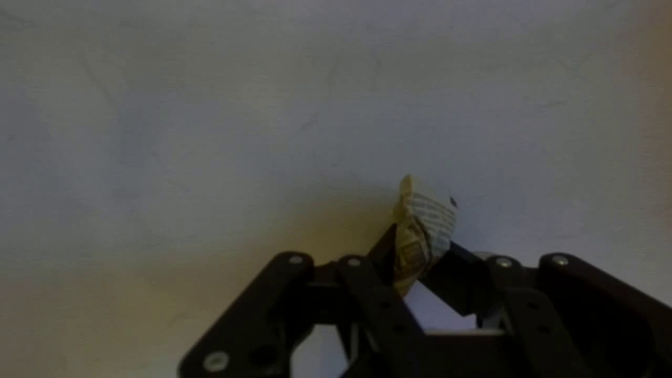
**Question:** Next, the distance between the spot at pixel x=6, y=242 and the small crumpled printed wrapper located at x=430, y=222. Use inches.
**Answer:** 7.1

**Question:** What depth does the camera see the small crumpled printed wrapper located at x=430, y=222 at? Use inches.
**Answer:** 5.4

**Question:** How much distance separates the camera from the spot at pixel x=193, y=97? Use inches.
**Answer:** 5.9

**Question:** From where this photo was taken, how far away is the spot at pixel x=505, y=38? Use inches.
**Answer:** 5.7

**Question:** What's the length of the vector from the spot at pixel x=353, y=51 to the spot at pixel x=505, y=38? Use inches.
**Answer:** 2.2

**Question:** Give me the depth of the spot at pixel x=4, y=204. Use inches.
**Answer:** 6.4

